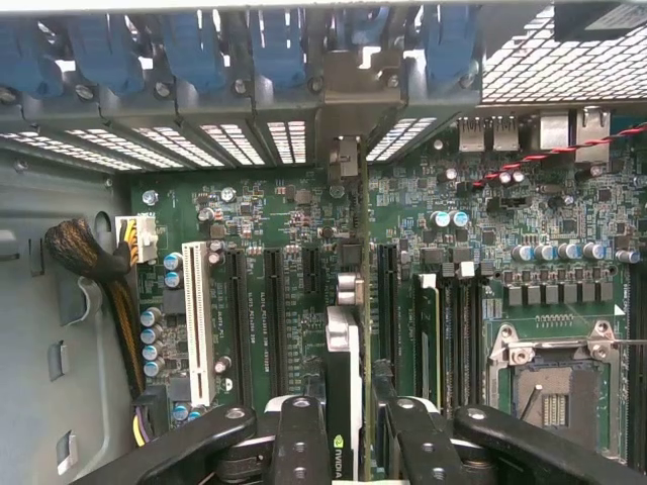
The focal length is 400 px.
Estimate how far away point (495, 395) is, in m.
0.224
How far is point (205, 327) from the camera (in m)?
0.209
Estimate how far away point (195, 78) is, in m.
0.097
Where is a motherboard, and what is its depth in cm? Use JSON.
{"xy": [499, 280], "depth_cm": 22.1}
